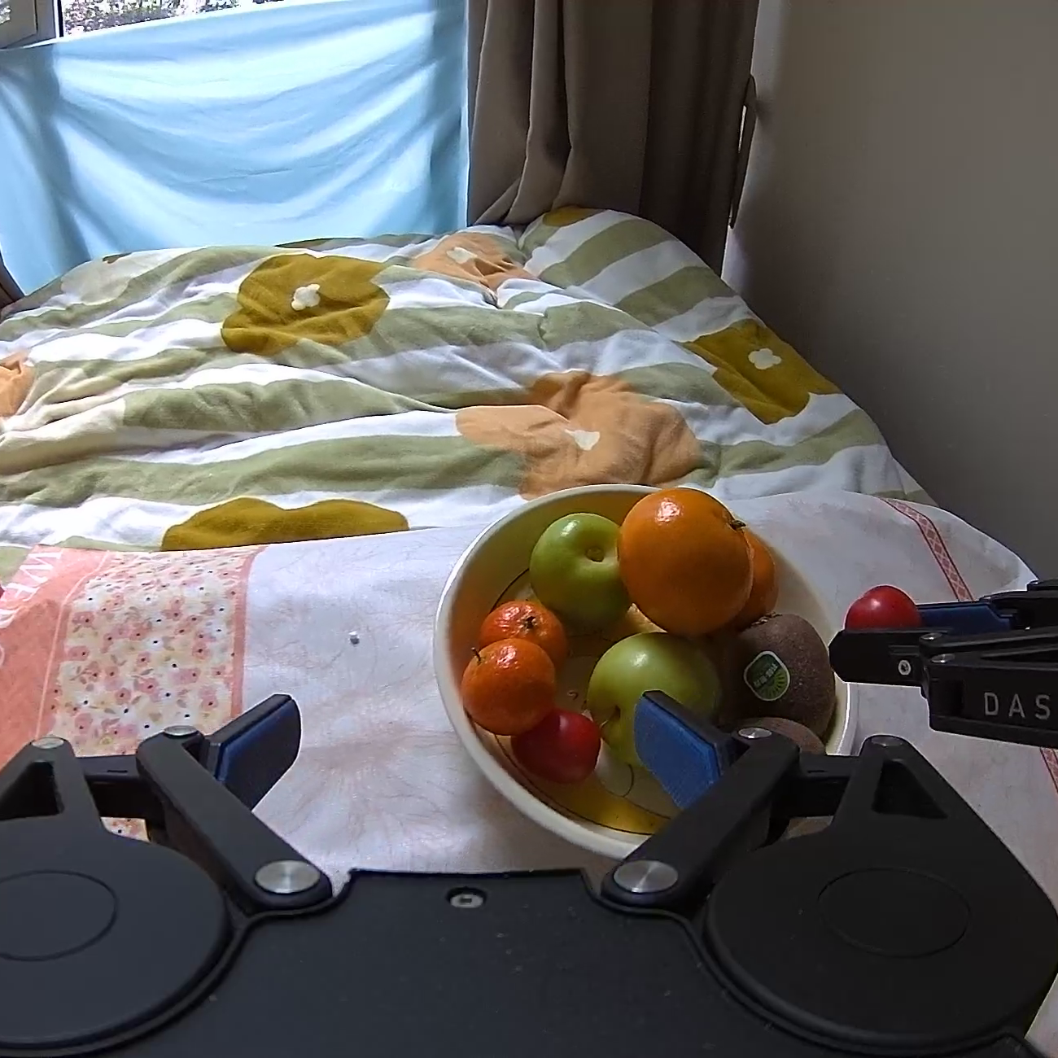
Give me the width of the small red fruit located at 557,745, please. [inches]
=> Looks like 1.3 in.
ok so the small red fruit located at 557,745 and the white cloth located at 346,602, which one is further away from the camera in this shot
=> The white cloth lies farther out.
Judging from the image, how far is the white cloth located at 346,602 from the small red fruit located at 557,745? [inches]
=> They're about 5.2 in apart.
